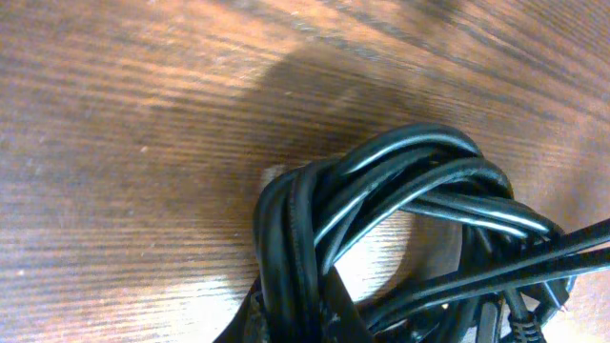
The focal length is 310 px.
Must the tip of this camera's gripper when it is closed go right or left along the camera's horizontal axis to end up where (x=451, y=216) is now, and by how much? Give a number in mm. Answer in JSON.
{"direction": "right", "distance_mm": 53}

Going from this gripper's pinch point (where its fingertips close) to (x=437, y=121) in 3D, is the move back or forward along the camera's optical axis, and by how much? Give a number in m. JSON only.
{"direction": "forward", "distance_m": 0.028}

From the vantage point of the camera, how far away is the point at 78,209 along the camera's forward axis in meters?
0.077

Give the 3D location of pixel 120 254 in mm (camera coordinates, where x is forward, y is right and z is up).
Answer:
(84, -51, -23)

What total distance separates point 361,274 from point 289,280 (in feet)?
0.181

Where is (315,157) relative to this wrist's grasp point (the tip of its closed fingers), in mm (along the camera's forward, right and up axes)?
(8, 4, 38)

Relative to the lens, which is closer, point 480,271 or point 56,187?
point 56,187

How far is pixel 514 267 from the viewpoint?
0.119 meters

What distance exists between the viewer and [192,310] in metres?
0.097

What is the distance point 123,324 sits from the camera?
0.292 ft

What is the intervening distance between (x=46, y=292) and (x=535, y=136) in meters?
0.203

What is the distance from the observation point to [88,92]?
7.3 cm

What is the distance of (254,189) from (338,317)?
47 millimetres

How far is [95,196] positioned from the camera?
0.257ft

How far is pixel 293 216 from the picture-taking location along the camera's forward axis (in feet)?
0.268

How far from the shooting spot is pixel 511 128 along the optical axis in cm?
14.4

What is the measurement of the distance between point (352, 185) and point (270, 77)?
0.039 m

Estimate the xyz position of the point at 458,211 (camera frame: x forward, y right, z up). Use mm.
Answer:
(111, 55, -14)

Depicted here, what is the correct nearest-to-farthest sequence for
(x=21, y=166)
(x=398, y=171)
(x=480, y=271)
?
(x=21, y=166)
(x=398, y=171)
(x=480, y=271)

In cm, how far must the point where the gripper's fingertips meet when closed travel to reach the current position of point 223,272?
2.5

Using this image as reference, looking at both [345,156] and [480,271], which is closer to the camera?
[345,156]

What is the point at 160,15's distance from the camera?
2.97 inches

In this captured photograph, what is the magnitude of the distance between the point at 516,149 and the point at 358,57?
0.333 ft

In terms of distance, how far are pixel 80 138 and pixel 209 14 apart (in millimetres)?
44

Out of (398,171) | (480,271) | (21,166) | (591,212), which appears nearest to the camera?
(21,166)

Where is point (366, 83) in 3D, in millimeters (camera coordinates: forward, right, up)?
(105, 21, 30)

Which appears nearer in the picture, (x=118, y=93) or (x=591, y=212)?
(x=118, y=93)
